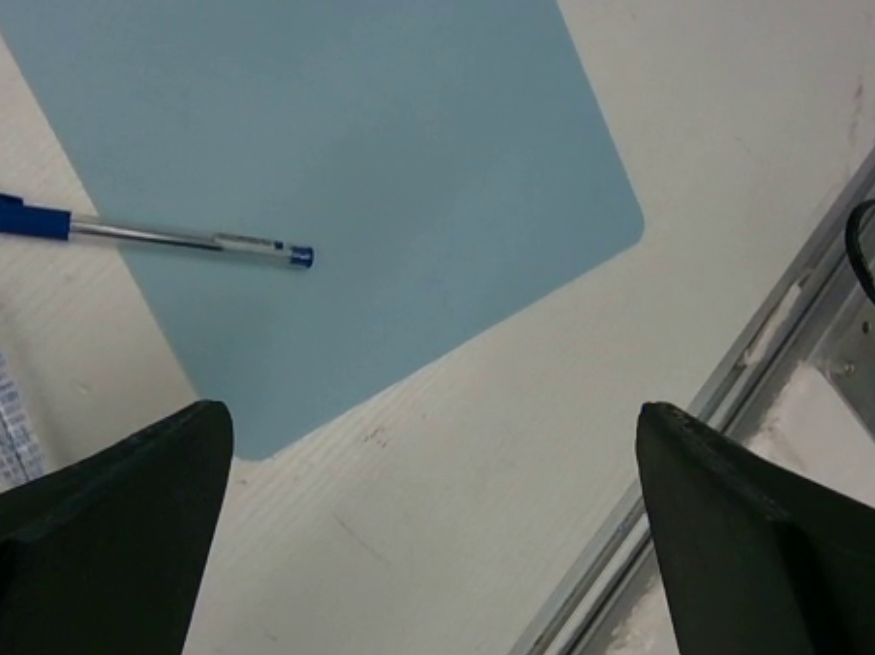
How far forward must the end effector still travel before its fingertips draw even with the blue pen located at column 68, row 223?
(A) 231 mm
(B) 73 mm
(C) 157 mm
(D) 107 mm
D
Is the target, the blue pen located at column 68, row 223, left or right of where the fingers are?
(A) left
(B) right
A
